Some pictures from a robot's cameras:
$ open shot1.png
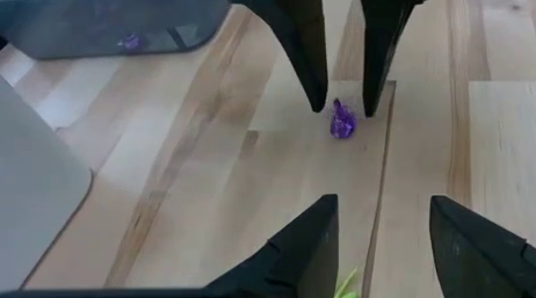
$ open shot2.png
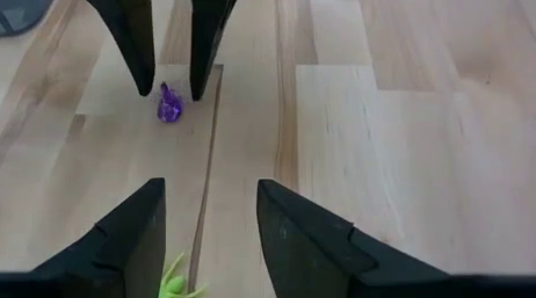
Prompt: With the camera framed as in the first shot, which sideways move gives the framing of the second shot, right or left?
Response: Right

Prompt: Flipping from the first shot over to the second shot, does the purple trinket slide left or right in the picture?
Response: Left

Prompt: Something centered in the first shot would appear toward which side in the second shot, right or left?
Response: Left

